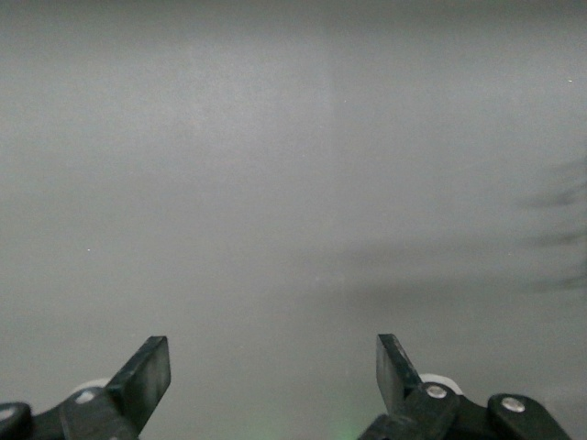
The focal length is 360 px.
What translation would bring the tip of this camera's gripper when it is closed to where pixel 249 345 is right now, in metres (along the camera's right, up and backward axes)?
(-0.073, -0.151, -0.460)

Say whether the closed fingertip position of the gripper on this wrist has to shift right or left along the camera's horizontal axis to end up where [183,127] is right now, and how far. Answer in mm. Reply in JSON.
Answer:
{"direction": "left", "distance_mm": 167}

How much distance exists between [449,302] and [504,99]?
1.117 ft

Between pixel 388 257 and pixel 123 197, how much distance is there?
1.474ft

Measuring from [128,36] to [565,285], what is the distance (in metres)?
0.817

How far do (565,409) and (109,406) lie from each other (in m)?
0.814

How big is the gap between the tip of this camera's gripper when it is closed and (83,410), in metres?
0.082

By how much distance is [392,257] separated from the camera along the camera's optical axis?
23.38 inches

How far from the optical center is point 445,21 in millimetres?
530

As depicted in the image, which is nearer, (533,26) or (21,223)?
(533,26)

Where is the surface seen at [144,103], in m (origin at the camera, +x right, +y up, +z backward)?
(-0.238, 0.190, -0.554)

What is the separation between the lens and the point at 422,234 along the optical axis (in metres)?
0.587

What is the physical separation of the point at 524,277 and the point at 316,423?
45.0cm

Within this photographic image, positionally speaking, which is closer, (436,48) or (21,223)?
(436,48)

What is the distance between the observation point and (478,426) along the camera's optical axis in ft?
0.319

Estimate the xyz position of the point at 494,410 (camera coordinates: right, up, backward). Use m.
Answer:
(0.054, -0.050, -0.095)

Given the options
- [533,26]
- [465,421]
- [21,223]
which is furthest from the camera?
[21,223]

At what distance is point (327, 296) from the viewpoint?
607mm

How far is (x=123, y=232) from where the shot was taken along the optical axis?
59.1cm

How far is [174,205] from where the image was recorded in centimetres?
58.2

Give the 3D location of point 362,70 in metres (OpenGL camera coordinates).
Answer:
(0.102, 0.236, -0.543)

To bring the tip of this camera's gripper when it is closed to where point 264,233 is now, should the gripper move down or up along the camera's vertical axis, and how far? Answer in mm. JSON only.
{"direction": "up", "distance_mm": 47}

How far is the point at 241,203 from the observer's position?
0.580 metres

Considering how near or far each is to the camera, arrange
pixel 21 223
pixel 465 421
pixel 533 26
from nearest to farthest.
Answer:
pixel 465 421 → pixel 533 26 → pixel 21 223

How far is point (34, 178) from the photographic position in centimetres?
57.7

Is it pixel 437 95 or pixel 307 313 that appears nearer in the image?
pixel 437 95

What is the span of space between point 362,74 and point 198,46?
0.836 feet
